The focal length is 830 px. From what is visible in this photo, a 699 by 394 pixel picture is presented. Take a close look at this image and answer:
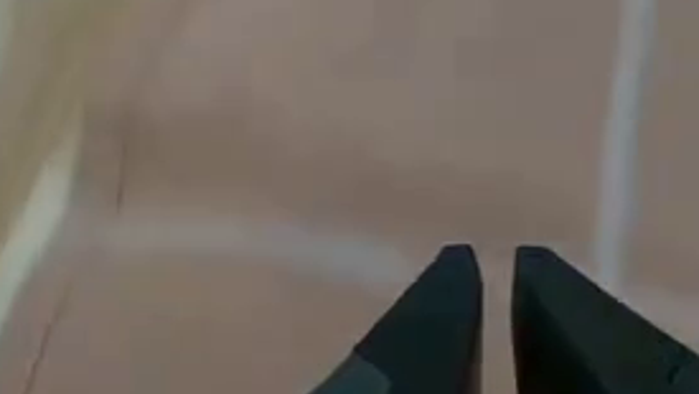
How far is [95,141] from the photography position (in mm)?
233

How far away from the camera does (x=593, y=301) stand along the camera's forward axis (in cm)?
8.6

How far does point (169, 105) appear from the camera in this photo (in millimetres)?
232

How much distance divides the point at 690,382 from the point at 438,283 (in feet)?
0.104

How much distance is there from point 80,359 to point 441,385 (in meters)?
0.165

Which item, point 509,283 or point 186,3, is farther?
point 186,3

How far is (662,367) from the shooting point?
7.1 cm

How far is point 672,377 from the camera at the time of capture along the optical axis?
6.8 cm

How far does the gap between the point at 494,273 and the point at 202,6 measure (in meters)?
0.116

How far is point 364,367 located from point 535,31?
6.19 inches

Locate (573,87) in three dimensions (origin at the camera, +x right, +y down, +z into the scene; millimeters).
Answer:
(57, -28, 204)

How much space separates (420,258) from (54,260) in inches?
3.82

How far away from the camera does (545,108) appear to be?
0.671 ft

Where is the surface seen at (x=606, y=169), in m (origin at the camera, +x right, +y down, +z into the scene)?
(0.063, -0.007, 0.198)

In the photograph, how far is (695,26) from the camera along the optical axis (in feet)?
0.669

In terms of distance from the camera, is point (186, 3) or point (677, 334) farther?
point (186, 3)

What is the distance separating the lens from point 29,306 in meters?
0.221

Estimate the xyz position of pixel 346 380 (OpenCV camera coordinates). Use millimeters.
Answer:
(0, 15, 70)

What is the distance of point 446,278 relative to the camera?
9.4 centimetres

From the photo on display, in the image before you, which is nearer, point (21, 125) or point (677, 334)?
point (677, 334)

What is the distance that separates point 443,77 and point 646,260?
0.069 m
